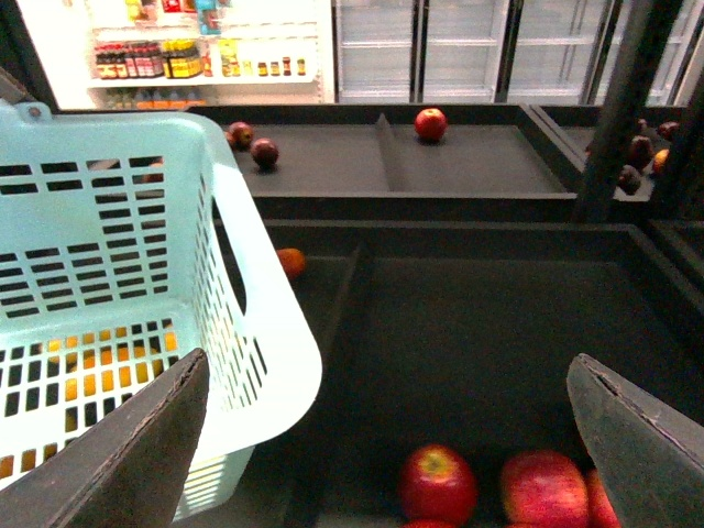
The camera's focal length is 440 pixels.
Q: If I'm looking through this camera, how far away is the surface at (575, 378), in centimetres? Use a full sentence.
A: The depth of the surface at (575, 378) is 9.8 cm.
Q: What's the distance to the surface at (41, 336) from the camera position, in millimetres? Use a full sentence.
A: Seen from the camera, the surface at (41, 336) lies at a depth of 398 mm.
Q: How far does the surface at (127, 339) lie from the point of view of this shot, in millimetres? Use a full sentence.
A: The estimated depth of the surface at (127, 339) from the camera is 411 mm.
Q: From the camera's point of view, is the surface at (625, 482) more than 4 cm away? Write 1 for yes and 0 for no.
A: 1
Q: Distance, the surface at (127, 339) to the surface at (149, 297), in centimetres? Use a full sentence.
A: The segment joining the surface at (127, 339) and the surface at (149, 297) has a length of 4.5 cm.
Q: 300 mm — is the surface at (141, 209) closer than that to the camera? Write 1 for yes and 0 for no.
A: 0
